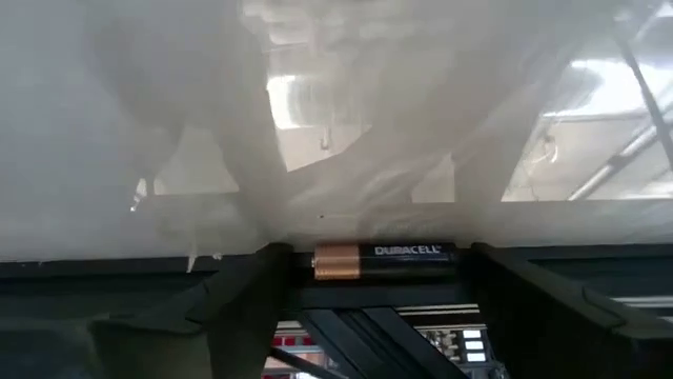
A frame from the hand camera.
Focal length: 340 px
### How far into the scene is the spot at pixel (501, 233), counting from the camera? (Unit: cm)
10.6

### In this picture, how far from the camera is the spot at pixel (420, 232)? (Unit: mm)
101

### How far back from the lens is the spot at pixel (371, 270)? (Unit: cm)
9.7

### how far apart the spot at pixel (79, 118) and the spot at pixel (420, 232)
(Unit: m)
0.087

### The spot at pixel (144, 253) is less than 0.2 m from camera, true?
yep

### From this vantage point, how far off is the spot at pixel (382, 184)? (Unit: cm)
8.2

